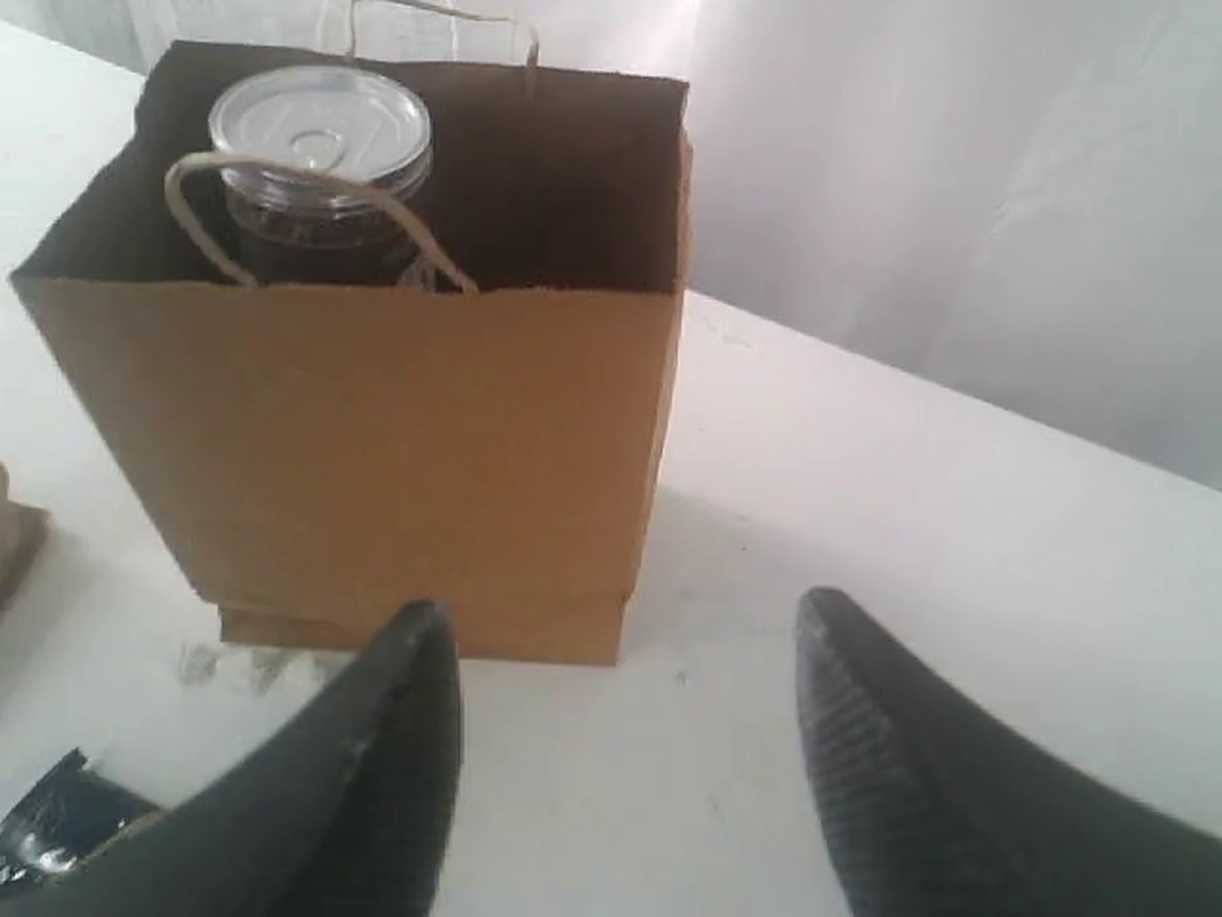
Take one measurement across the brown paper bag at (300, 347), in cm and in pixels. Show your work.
Real size ≈ 21.3 cm
Edge pixels: (39, 328), (671, 376)
Size in pixels = sqrt((671 - 39)^2 + (376 - 328)^2) = 634 px
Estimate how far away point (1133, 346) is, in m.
0.687
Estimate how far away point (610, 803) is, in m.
0.467
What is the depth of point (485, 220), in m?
0.446
